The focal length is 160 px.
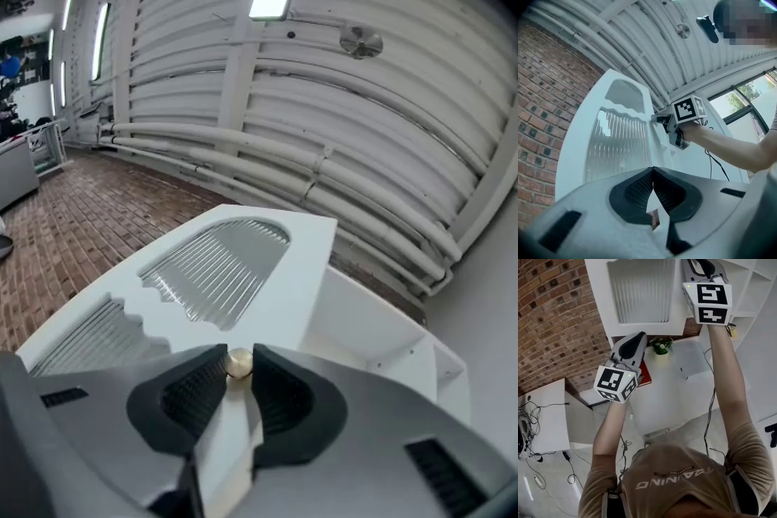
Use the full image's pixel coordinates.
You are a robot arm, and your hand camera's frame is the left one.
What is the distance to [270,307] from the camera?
15.5 centimetres

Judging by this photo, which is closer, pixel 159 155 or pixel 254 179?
pixel 254 179

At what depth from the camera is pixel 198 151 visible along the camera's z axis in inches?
40.09

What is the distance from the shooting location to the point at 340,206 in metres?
0.82

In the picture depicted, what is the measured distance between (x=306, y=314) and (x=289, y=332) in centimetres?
2.5

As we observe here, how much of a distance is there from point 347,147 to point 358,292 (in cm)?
107.5

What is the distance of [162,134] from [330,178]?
5.794ft

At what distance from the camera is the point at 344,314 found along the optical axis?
412mm

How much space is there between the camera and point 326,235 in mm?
266

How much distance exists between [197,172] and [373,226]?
48.21 inches

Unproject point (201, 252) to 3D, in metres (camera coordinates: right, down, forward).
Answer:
(-0.098, -0.012, 0.268)

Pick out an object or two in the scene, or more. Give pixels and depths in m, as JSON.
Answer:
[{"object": "knob", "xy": [238, 364], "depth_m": 0.100}]

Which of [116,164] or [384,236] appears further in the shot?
[116,164]

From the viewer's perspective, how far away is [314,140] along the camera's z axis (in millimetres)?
1003

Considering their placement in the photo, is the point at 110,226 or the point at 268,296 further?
the point at 110,226

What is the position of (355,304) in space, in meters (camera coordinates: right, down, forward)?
(0.250, 0.113, 0.382)

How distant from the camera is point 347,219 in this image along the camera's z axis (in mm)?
849

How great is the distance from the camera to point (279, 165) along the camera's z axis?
3.942 feet
